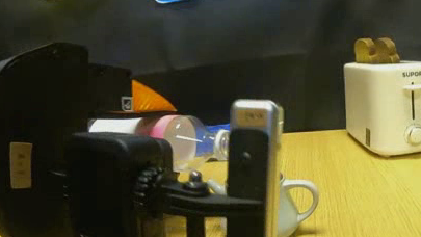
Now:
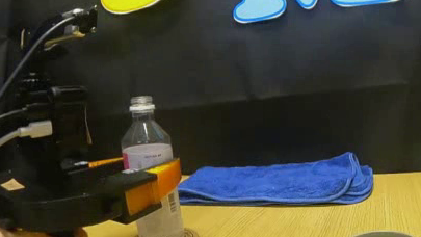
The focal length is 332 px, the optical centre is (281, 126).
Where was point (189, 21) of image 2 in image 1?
[114, 2]
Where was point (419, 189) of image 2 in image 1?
[316, 145]
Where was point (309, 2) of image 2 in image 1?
out of view
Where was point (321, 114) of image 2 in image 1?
[230, 82]
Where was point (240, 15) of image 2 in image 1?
out of view
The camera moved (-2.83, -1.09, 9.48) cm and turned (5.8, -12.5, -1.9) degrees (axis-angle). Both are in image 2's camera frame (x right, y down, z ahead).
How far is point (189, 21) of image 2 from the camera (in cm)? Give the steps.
In image 1: (114, 2)
Lens distortion: too large to triangulate
Depth ≈ 66.4 cm
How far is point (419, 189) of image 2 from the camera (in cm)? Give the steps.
In image 1: (316, 145)
Lens distortion: too large to triangulate
Depth ≈ 50.5 cm
